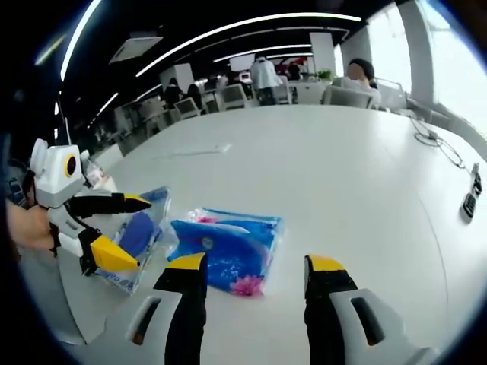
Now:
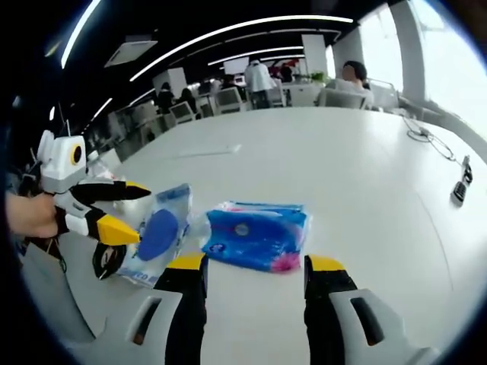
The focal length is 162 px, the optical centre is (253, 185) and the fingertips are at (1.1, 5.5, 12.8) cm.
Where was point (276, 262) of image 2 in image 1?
[238, 285]
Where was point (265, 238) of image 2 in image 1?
[229, 255]
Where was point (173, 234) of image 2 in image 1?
[148, 238]
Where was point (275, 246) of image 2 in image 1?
[239, 266]
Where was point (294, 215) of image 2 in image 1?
[261, 233]
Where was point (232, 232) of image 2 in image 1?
[198, 244]
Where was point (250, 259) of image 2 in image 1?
[214, 277]
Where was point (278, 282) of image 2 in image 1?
[239, 306]
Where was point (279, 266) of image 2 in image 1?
[241, 290]
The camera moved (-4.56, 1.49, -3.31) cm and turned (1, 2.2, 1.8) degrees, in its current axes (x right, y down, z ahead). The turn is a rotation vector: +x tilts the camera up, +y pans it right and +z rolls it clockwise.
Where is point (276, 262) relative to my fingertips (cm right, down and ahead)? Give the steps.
In image 1: (238, 285)
Lens distortion: too large to triangulate
Depth by eye ~ 17.5 cm
Right of the camera ~ 2.8 cm
Down from the camera ~ 9.2 cm
From the fingertips = (right, down, depth) - fingertips = (2.8, 9.2, 17.5) - (1.1, 5.5, 12.8) = (1.7, 3.7, 4.7) cm
Between the fingers? no
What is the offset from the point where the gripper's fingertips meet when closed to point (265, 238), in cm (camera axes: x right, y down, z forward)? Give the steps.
In image 1: (229, 255)
Lens distortion: small
Corrected for the turn = (229, 255) rotated by (-1, -2.2, -1.8) degrees = (225, 260)
Parallax in x = 225 - 265 = -40 px
Pixels from centre = 225 - 253 = -28 px
Depth = (focal length * move right - pixels from centre * move ahead) / parallax = (162 * (-4.56) - (-28) * (-3.31)) / (-40) = (-738.72 - 92.68) / (-40) = -831.4 / (-40) = 20.8 cm
Right of the camera ~ 1.6 cm
Down from the camera ~ 7.1 cm
From the fingertips = (right, down, depth) - fingertips = (1.6, 7.1, 20.8) - (1.1, 5.5, 12.8) = (0.5, 1.6, 8.0) cm
Between the fingers? no
